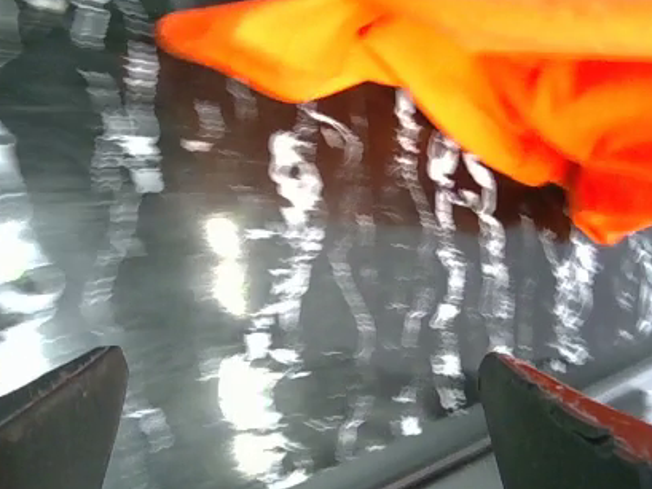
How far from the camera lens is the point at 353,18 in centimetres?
30.4

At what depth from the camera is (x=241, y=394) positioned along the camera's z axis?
1.092ft

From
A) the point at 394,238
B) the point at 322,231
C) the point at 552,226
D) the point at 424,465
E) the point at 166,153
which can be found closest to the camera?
the point at 166,153

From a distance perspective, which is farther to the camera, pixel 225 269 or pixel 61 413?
pixel 225 269

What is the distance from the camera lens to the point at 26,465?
0.311 feet

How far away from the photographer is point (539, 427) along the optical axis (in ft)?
0.371

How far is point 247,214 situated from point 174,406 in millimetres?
108

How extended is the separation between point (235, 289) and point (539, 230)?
0.969ft

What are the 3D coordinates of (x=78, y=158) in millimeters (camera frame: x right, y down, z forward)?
(-111, -38, 277)

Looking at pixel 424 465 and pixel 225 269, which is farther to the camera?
pixel 424 465

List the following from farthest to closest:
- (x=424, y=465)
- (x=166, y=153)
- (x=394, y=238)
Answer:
(x=424, y=465), (x=394, y=238), (x=166, y=153)

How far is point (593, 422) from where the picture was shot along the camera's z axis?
9.8 cm

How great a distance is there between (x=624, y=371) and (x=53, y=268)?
0.565 metres

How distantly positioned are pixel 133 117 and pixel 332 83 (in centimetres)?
10.3

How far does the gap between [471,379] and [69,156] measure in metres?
0.325

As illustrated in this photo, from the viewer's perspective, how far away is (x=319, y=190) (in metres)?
0.367

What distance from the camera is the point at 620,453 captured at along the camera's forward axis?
0.086 m

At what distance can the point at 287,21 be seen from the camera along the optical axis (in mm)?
286

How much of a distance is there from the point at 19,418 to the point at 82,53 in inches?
8.79

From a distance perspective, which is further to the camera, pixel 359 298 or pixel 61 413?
pixel 359 298

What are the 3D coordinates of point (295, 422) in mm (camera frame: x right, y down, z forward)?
(-18, 105, 358)

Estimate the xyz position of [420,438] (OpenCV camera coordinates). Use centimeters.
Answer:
(6.6, 13.7, 43.1)

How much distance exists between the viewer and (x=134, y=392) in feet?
0.965
